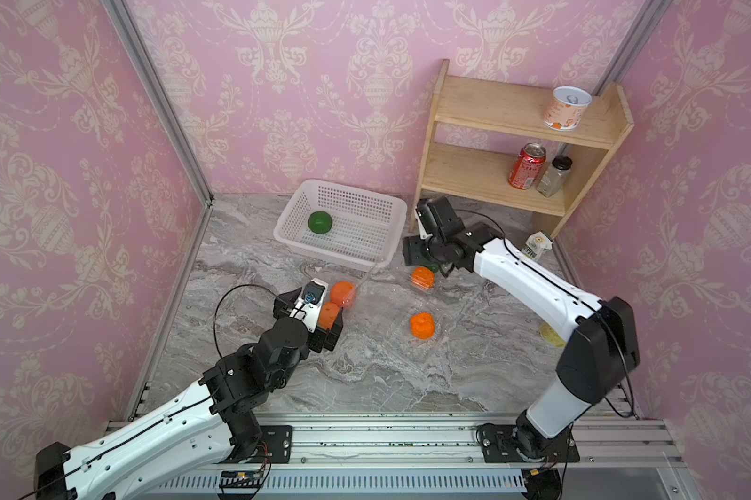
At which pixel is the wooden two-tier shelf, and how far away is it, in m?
(517, 112), 0.802 m
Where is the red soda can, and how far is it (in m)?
(525, 168), 0.885 m
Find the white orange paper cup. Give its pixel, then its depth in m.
(565, 112), 0.724 m
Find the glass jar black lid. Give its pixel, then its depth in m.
(551, 185), 0.898 m
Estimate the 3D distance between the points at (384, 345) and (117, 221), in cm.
71.3
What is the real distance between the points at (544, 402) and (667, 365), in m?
0.408
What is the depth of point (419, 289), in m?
0.947
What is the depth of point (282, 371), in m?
0.549
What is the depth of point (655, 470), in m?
0.729
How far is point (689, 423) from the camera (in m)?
0.722
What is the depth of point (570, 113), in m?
0.724
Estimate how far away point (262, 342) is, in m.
0.526
